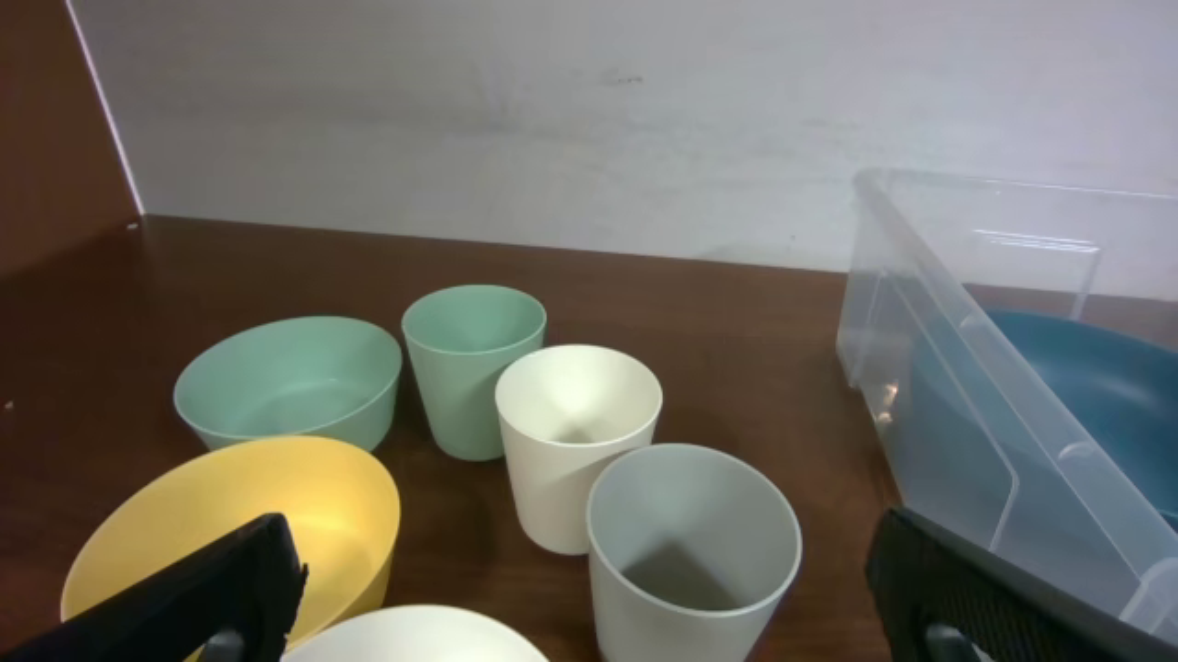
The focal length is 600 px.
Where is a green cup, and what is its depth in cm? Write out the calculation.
Position in the image: (472, 324)
Endpoints: (434, 437), (489, 285)
Apparent span = sqrt((489 - 434)**2 + (437 - 285)**2) = 162 px
Real span ~ 9.6 cm
Distance = focal length * real span / apparent span = 600 * 9.6 / 162 = 35.6 cm
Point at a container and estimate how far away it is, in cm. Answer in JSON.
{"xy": [976, 247], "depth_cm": 44.0}
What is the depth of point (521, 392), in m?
0.302
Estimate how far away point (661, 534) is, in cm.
26.4
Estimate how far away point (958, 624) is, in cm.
7.4
